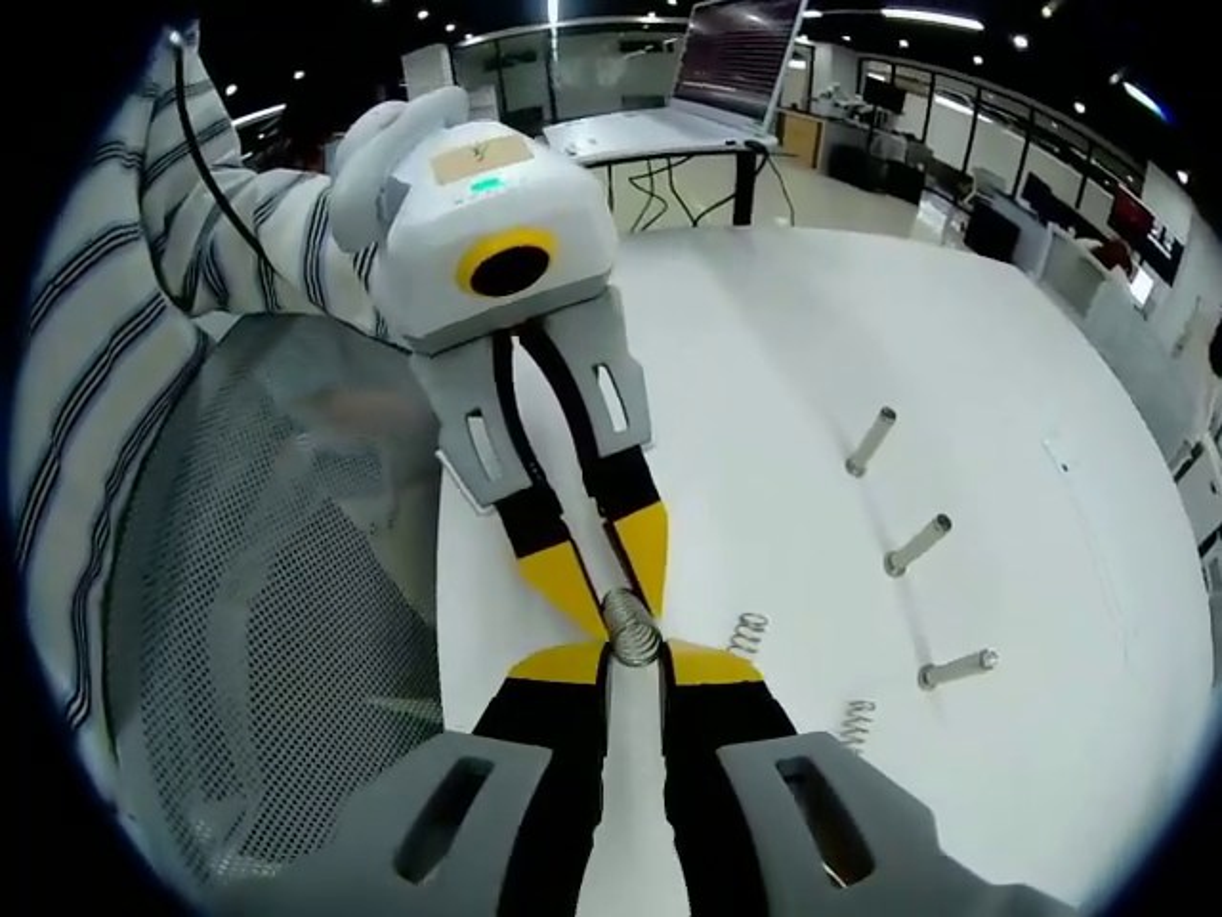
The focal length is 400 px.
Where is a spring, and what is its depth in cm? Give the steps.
Location: (634, 635)
Edges: (609, 634), (653, 619)
Size in the image = sqrt((653 - 609)^2 + (634 - 619)^2) = 46 px
Actual size: about 1.5 cm
Depth = focal length * actual size / size in the image = 400 * 1.5 / 46 = 13.0 cm
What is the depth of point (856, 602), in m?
0.201
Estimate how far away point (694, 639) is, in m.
0.199
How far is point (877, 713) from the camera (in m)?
0.162
